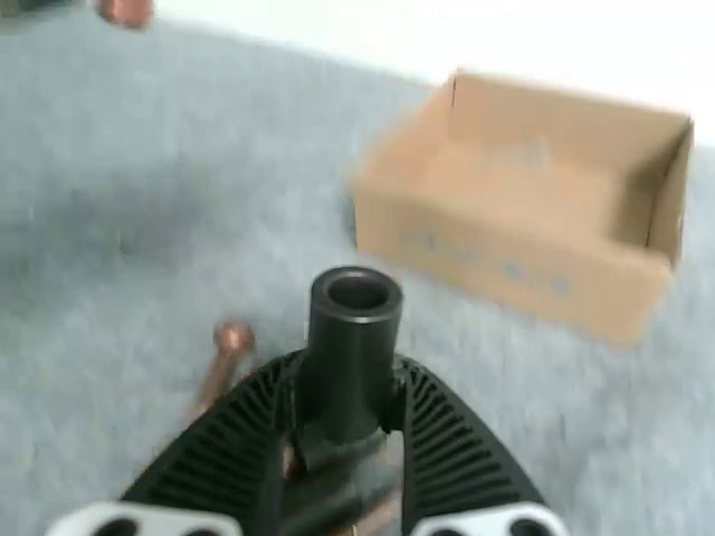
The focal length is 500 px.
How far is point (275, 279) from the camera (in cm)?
27.7
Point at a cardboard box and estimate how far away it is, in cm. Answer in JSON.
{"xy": [530, 195], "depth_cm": 32.5}
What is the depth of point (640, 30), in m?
0.357
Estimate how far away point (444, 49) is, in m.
0.437
